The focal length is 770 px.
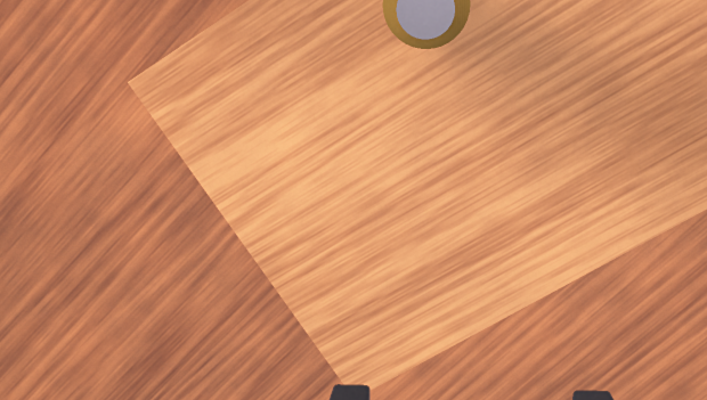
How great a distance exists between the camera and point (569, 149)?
1.781ft

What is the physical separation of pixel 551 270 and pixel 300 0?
0.882 ft

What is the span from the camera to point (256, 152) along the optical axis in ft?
1.86

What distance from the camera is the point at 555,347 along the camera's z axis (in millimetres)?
592

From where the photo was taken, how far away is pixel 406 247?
22.74 inches

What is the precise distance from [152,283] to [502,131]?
29.3 cm

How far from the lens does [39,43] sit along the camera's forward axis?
0.56m

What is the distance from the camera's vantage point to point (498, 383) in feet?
1.99

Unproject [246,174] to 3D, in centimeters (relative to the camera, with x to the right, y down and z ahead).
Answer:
(-7.9, -1.9, 57.3)

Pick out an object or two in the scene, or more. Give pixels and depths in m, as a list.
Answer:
- bottle (427, 3): 0.389 m

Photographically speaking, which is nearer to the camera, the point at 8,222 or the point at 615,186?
the point at 615,186

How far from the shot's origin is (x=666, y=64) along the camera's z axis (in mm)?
518

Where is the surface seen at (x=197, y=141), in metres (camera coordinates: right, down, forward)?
(-0.114, -0.043, 0.569)

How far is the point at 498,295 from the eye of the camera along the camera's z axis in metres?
0.58

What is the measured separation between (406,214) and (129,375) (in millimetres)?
264

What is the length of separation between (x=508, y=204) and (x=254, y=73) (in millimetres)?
206
